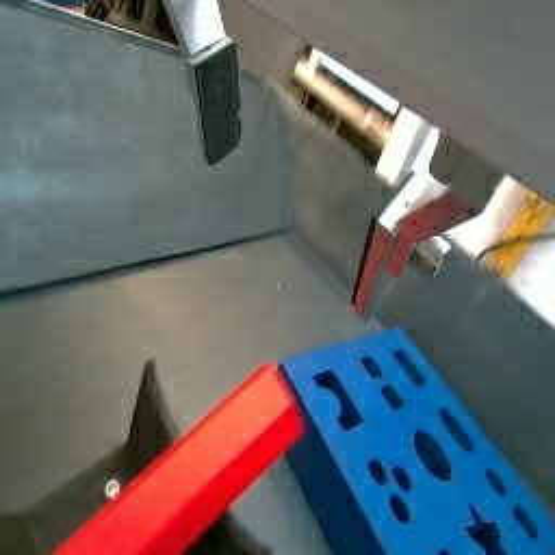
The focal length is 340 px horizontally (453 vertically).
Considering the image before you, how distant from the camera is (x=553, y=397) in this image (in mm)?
451

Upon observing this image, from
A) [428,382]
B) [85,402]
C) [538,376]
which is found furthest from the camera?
[538,376]

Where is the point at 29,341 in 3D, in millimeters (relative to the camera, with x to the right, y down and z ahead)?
(-205, 41, 284)

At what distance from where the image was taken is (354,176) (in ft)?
1.915

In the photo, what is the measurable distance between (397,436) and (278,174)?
0.411 m

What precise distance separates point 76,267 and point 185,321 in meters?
0.117

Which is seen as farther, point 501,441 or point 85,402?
point 501,441

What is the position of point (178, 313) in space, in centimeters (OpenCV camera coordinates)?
(-10.4, 3.0, 38.2)

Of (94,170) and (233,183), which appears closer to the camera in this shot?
(94,170)

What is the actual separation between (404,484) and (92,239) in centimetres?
35.9

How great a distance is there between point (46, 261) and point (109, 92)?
165mm

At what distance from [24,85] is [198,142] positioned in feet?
0.688

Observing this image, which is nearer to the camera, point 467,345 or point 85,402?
point 85,402

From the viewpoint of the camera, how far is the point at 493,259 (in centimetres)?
52.6

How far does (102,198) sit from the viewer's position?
1.209 ft

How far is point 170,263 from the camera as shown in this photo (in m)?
0.429

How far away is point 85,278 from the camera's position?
1.159ft

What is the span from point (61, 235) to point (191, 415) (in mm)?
187

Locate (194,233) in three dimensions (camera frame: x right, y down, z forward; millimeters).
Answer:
(-105, -46, 462)

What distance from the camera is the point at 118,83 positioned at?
15.60 inches

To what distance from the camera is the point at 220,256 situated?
48.7cm

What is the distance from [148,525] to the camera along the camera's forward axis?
0.171 m

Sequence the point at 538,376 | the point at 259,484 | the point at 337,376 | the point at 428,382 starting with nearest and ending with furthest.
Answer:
the point at 259,484, the point at 337,376, the point at 428,382, the point at 538,376
